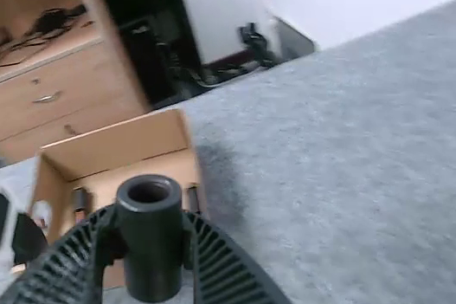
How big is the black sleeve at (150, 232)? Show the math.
Actual span: about 4.3 cm
Edges: (146, 174), (155, 302)
Apparent span = sqrt((155 - 146)^2 + (302 - 174)^2) = 128 px
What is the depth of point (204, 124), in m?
0.533
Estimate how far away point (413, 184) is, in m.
0.365
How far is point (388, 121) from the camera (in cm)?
42.8
